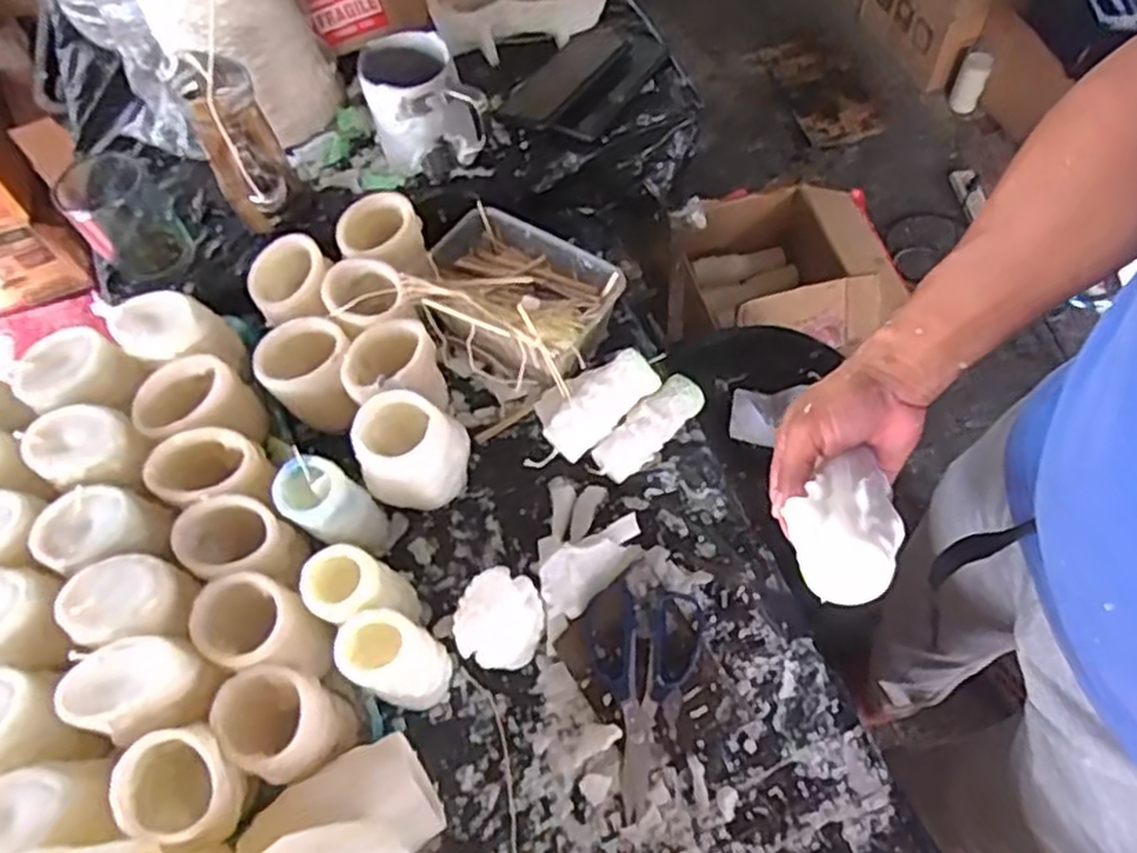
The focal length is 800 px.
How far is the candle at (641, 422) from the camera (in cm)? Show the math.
Opposite edges: (602, 475), (694, 384)
Actual size ≈ 10.9 cm
Size in pixels = √((694 - 602)² + (475 - 384)²) = 129 px
Distance from the camera = focal length · actual size / size in pixels = 800 · 10.9 / 129 = 67.6 cm
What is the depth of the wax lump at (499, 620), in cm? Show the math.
Opposite edges: (499, 567), (500, 672)
Actual size ≈ 7.6 cm
Size in pixels = √((500 - 499)² + (672 - 567)²) = 105 px
Distance from the camera = focal length · actual size / size in pixels = 800 · 7.6 / 105 = 57.9 cm
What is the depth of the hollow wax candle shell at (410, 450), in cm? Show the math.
Opposite edges: (350, 442), (471, 443)
Actual size ≈ 9.6 cm
Size in pixels = √((471 - 350)² + (443 - 442)²) = 121 px
Distance from the camera = focal length · actual size / size in pixels = 800 · 9.6 / 121 = 63.5 cm
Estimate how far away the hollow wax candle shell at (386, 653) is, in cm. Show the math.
Opposite edges: (337, 630), (449, 692)
Actual size ≈ 9.0 cm
Size in pixels = √((449 - 337)² + (692 - 630)²) = 128 px
Distance from the camera = focal length · actual size / size in pixels = 800 · 9.0 / 128 = 56.2 cm
